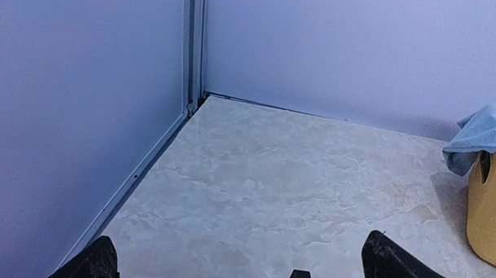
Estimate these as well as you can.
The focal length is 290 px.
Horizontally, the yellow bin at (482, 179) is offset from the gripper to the right.
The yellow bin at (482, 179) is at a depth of twenty-four centimetres.
